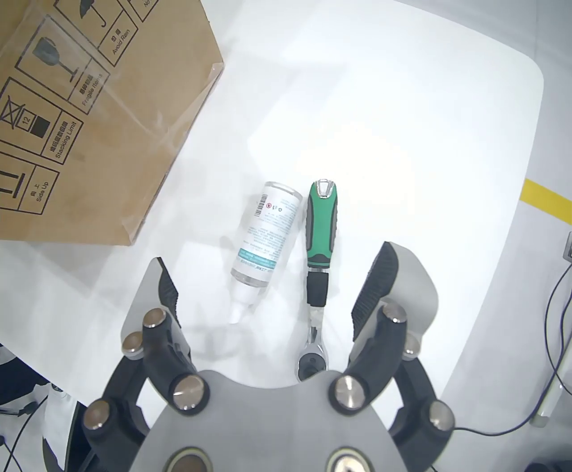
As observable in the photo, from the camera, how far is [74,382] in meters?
0.235

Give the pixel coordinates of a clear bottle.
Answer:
(262, 233)

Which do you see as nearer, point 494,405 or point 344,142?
point 344,142

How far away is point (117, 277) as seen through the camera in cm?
24.2

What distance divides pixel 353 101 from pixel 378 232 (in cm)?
15.1

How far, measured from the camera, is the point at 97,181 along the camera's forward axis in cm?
16.9

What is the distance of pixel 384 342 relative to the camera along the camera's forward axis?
0.205ft

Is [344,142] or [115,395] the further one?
[344,142]

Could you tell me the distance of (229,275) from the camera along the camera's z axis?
0.230 meters

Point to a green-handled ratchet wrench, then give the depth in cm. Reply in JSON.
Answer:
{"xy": [321, 233], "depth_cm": 20.0}

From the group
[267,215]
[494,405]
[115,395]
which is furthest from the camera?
[494,405]

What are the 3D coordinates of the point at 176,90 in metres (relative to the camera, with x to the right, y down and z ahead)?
(-0.103, -0.138, 0.204)

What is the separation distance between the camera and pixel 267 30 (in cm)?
24.8

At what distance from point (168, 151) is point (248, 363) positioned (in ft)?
0.791

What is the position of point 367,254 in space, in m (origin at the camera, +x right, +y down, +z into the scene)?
(0.091, 0.025, 0.230)

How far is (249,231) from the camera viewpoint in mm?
201

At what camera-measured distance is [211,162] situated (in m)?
0.244

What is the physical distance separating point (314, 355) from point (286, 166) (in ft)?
0.633

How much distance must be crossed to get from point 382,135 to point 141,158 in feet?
0.825
